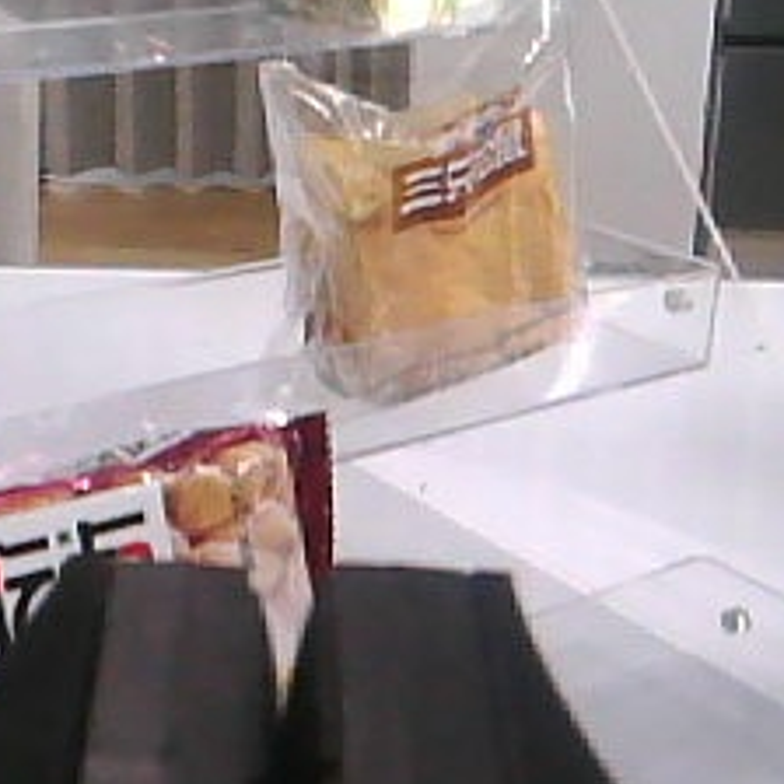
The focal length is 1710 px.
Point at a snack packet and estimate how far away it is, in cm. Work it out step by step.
Pixel: (432, 253)
Opposite edges: (280, 236), (569, 208)
Size in the image = √((569 − 280)² + (236 − 208)²) = 290 px
Physical size ≈ 8.5 cm
Depth = focal length × physical size / size in the image = 1710 × 8.5 / 290 = 50.1 cm
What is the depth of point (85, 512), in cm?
36.0
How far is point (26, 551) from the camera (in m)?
0.35
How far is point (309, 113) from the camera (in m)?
0.46
